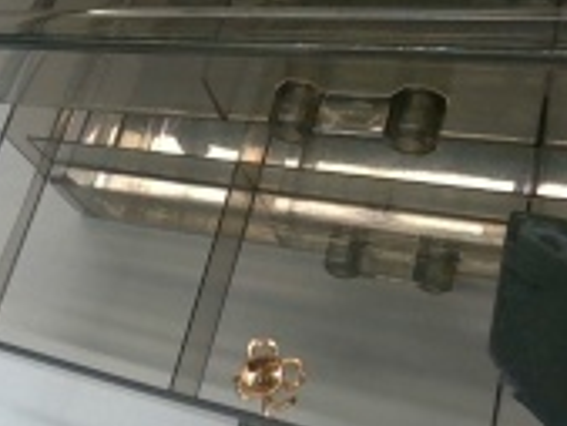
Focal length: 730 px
Question: Quick one: depth of the spot at pixel x=471, y=246?
Answer: 7.9 in.

Question: Do you think the small gold trinket at x=266, y=374 or the spot at pixel x=62, y=303 is closer to the camera?
Answer: The small gold trinket at x=266, y=374.

Question: What's the camera depth reading for the spot at pixel x=125, y=259?
Answer: 10.0 in.

Question: What's the depth of the spot at pixel x=538, y=15 in this frame?
Answer: 5.5 in.

Question: i need the depth for the spot at pixel x=397, y=115
Answer: 6.0 in.

Question: Estimate depth: the spot at pixel x=196, y=387.
Answer: 8.2 in.

Question: What's the depth of the spot at pixel x=219, y=85 in this frame?
Answer: 6.5 in.

